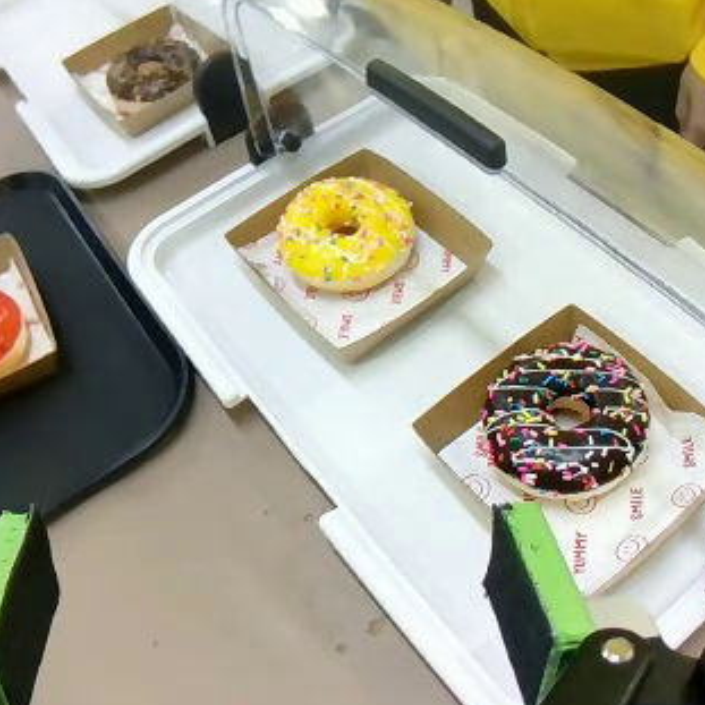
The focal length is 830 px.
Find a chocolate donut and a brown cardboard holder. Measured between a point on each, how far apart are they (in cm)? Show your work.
Chocolate donut: at (561, 463), depth ≈ 42.5 cm
Brown cardboard holder: at (436, 216), depth ≈ 59.0 cm
Gap in the image plane ≈ 15.1 cm
Depth gap = 59.0 - 42.5 = 16.5 cm
Total distance = √(gap in the image plane² + depth gap²) = √(15.1² + 16.5²) = 22.4 cm
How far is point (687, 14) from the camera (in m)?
0.603
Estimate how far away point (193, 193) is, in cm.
73.5
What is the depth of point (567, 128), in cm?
38.7
